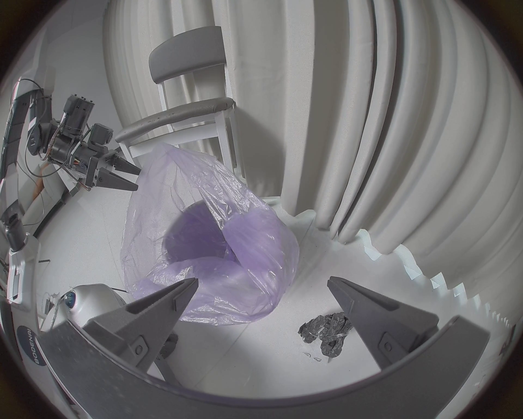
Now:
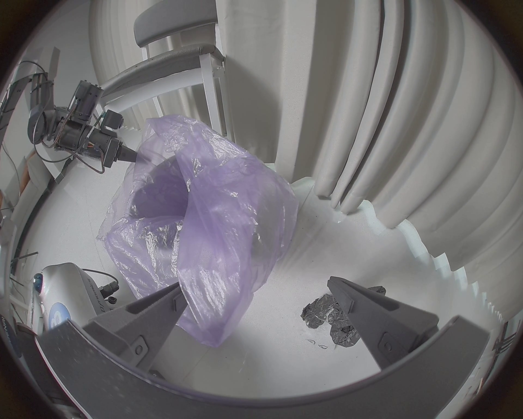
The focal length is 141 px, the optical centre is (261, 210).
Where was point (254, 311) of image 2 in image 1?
[260, 329]
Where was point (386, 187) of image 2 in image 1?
[380, 218]
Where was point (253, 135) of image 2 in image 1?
[261, 174]
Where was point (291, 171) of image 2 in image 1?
[295, 205]
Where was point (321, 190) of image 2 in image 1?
[320, 222]
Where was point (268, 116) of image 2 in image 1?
[274, 157]
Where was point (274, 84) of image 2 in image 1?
[278, 130]
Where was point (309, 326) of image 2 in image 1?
[305, 341]
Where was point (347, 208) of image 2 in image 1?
[345, 237]
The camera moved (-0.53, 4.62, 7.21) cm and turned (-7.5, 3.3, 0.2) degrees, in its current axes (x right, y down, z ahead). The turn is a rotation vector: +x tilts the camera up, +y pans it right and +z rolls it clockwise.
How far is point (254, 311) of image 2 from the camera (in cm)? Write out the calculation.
Same point in image 1: (260, 329)
Lens distortion: too large to triangulate
Depth ≈ 28.7 cm
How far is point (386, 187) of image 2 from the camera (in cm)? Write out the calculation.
Same point in image 1: (380, 218)
Lens distortion: too large to triangulate
Depth ≈ 36.1 cm
